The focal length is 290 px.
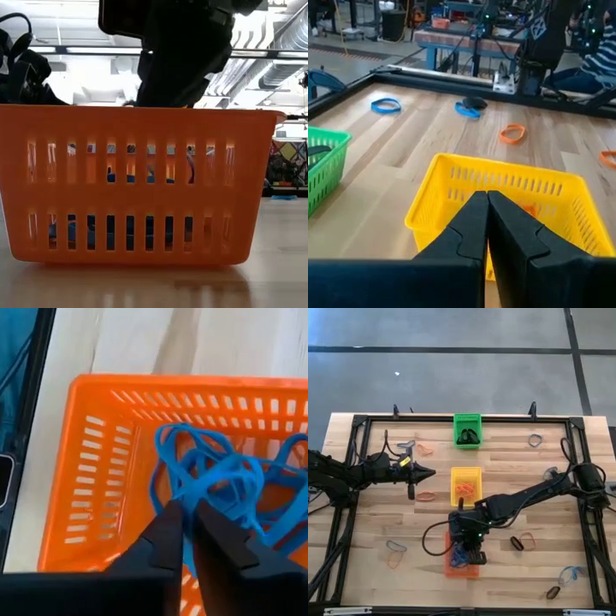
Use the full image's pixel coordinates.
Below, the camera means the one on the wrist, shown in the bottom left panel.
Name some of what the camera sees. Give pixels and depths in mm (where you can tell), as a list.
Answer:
- blue rubber band (178,490)
- orange basket (228,386): 122 mm

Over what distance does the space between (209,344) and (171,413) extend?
58mm

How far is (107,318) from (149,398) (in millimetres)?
107

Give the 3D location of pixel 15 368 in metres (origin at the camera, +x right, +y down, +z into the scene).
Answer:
(-0.119, -0.080, 0.249)

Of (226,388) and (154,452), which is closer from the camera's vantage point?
(226,388)

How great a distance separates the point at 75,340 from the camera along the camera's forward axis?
233 millimetres

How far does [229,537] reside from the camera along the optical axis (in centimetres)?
7.2

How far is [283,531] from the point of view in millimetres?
129

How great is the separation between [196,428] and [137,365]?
0.072 m

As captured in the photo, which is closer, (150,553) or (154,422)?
(150,553)

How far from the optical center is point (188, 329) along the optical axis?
19.2cm

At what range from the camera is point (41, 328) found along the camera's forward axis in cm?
25.1

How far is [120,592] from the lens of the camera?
0.111ft

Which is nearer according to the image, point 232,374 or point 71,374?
point 232,374

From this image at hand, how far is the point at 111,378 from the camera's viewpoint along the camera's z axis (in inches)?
5.76

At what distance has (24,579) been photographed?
0.111 feet

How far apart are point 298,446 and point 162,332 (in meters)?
0.119

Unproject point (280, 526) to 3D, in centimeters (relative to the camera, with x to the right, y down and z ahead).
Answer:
(5.8, 3.0, 12.9)
